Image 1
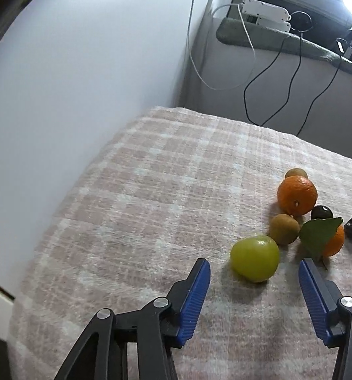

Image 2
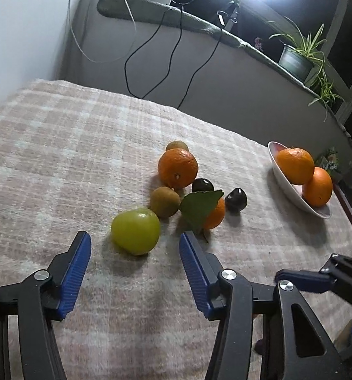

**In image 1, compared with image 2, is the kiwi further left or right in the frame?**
Right.

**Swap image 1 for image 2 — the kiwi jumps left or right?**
Left.

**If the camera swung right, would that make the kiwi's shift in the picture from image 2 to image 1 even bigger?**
No.

